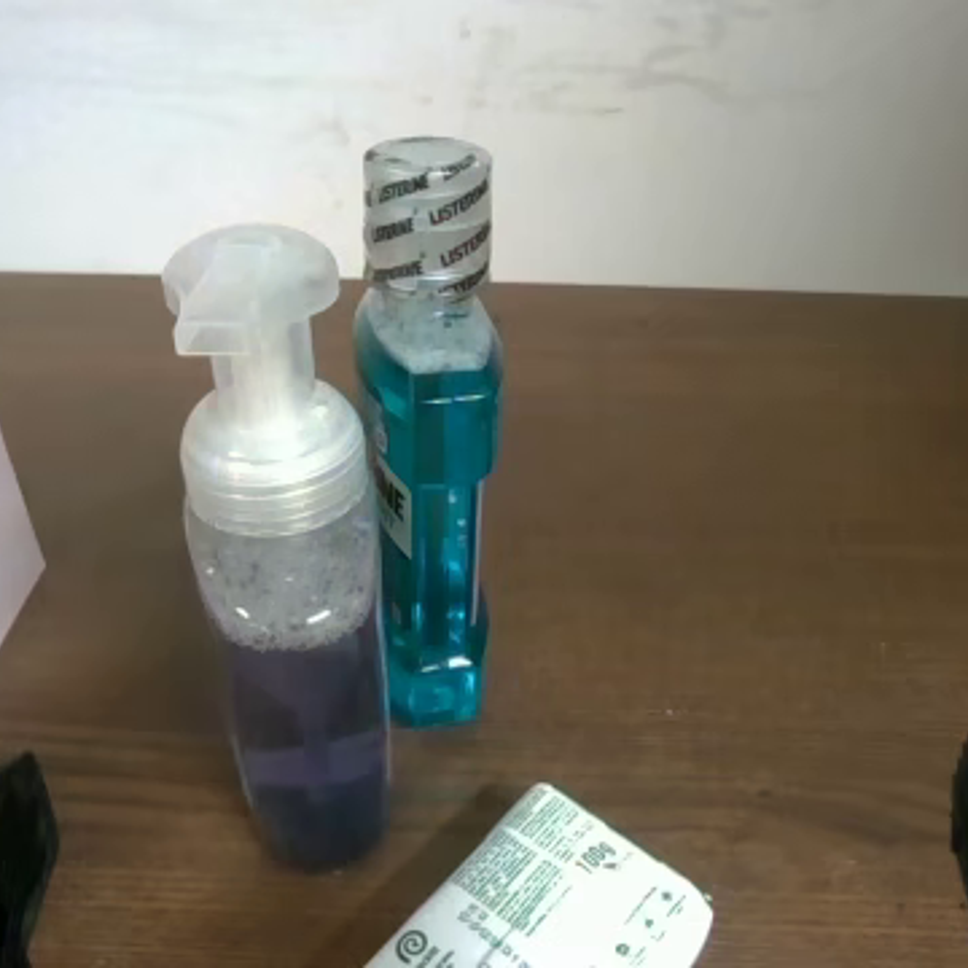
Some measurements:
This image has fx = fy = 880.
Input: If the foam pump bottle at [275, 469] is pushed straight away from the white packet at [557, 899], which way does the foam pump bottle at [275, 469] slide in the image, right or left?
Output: left
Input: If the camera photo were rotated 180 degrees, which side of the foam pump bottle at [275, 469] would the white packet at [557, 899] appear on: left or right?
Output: left
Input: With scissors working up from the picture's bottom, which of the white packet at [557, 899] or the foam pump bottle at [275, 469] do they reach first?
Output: the white packet
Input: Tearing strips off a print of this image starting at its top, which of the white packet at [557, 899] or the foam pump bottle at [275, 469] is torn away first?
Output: the foam pump bottle
